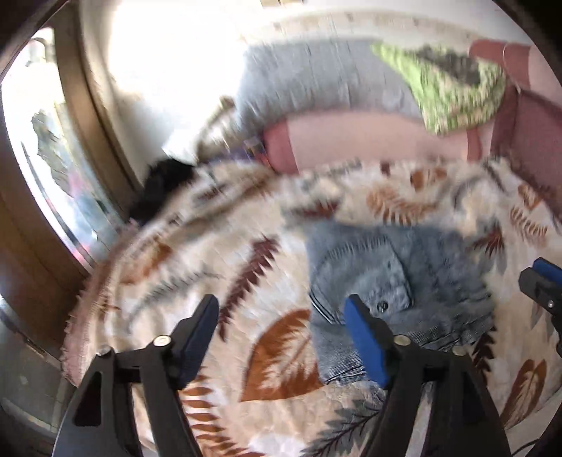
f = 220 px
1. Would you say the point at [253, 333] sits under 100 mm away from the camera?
nope
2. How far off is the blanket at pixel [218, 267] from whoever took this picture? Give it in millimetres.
390 mm
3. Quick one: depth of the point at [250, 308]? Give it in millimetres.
312 mm
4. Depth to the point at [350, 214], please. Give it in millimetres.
431 mm
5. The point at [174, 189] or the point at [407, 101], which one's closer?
the point at [407, 101]
